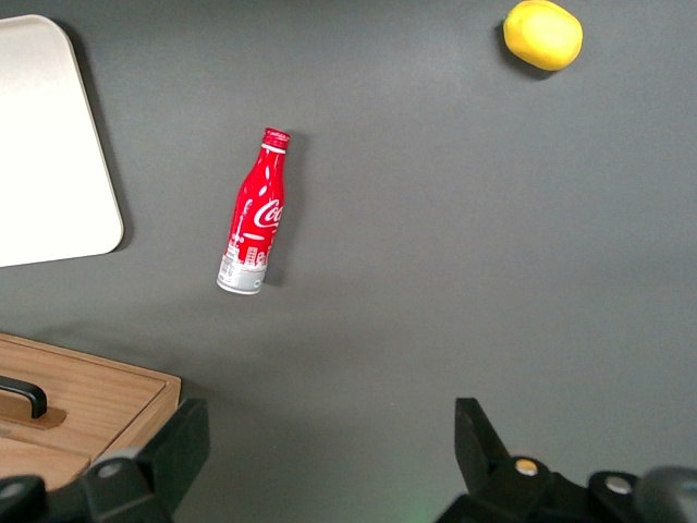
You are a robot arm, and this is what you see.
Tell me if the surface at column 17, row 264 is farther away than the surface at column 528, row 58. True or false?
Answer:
true
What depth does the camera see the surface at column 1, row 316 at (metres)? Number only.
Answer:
0.555
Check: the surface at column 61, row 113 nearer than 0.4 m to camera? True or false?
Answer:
false
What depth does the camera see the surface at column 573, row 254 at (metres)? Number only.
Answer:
0.506
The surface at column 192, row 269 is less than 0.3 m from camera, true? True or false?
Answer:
false
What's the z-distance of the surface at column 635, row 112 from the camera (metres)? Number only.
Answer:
0.465
